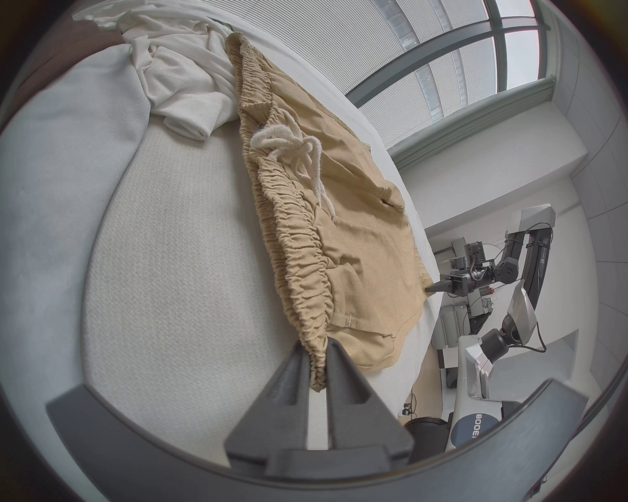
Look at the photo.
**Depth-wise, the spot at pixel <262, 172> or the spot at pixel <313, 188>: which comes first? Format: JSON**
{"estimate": "spot at pixel <262, 172>"}

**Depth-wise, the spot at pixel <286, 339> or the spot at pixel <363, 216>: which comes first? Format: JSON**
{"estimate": "spot at pixel <286, 339>"}

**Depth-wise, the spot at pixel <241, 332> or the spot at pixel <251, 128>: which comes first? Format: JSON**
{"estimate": "spot at pixel <241, 332>"}

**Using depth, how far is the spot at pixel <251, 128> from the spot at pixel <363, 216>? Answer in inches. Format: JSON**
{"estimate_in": 7}

